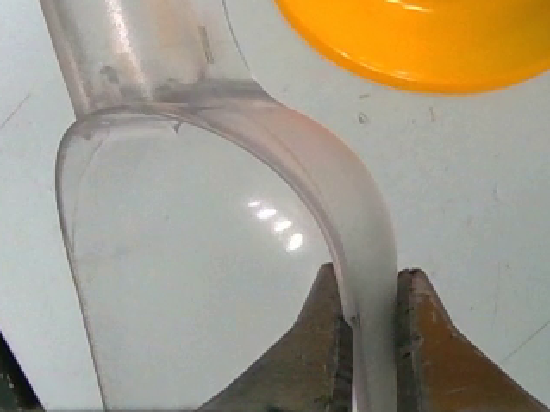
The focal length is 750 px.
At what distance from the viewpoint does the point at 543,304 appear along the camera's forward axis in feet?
1.159

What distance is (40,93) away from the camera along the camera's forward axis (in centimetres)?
42.4

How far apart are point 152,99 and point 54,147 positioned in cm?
31.4

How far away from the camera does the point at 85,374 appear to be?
38.0 cm

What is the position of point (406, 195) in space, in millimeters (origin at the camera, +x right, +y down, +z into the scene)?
(68, -5, 378)

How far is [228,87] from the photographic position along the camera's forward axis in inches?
4.78

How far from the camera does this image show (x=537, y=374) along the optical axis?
1.134 ft

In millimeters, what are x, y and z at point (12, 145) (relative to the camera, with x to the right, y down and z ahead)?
(-138, -32, 419)

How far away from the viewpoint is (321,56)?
1.327 ft

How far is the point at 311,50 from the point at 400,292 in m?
0.297

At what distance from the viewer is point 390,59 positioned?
1.264 ft

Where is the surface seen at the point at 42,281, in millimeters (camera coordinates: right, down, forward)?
(-116, 38, 397)

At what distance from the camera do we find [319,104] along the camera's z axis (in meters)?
0.398

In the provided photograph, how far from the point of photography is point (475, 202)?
371 millimetres
